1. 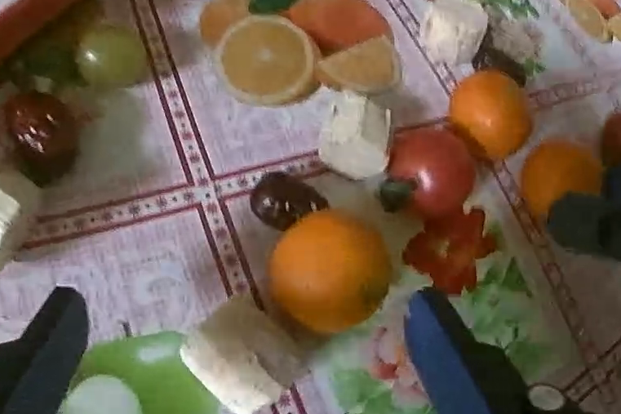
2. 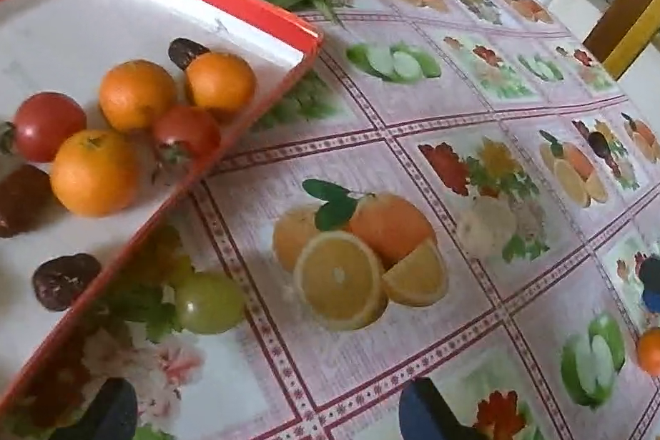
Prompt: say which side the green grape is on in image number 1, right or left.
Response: Left

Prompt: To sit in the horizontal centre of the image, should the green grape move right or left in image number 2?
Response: Right

